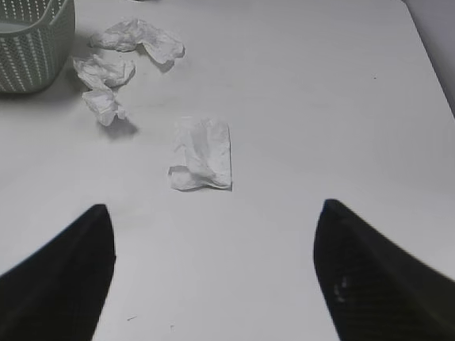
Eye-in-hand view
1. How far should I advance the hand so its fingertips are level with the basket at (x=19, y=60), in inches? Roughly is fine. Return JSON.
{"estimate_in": 10}
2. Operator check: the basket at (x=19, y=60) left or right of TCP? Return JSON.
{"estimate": "left"}
